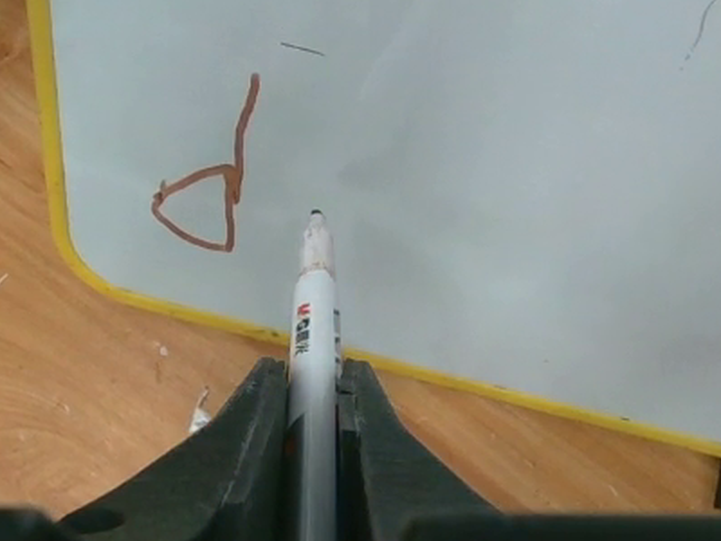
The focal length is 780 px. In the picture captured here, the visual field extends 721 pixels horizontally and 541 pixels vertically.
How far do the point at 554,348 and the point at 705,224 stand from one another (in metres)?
0.06

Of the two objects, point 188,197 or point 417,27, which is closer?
point 417,27

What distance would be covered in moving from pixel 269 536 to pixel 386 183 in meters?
0.13

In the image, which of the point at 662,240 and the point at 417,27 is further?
the point at 662,240

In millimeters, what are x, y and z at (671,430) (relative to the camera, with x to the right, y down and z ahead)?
(103, 53, 257)

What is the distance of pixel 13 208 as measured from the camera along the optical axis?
29.4cm

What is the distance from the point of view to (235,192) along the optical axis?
22.5 centimetres

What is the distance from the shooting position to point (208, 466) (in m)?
0.09

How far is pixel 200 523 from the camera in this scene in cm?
7.2

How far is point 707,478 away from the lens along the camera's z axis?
0.28 metres

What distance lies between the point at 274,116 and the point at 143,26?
4.0 centimetres

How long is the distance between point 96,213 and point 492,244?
122 mm

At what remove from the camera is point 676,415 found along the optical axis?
0.25m

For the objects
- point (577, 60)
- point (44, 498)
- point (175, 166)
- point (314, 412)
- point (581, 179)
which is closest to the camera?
point (314, 412)

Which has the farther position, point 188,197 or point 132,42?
point 188,197

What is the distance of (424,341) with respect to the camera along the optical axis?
0.822ft

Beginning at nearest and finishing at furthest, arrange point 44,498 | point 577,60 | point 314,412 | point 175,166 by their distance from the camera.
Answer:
point 314,412 < point 577,60 < point 175,166 < point 44,498

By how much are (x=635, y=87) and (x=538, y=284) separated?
0.215ft

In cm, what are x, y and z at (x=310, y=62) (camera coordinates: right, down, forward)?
(-1.3, -5.2, 19.5)

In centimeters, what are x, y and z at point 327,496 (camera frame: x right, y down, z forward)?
(-0.5, 3.2, 11.0)

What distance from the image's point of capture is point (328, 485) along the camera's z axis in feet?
0.37

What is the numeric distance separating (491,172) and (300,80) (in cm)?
5.5

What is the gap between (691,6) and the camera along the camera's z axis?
6.65 inches
